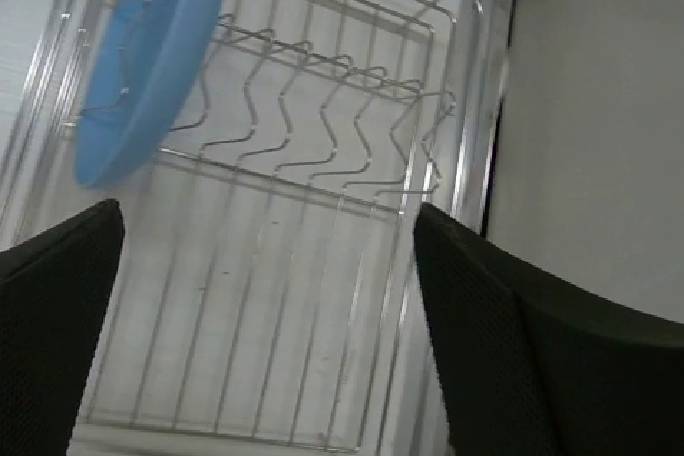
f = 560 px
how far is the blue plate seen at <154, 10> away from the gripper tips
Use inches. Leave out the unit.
9.3

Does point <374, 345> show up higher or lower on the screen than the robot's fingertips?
lower

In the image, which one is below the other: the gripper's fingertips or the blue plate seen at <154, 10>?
the gripper's fingertips

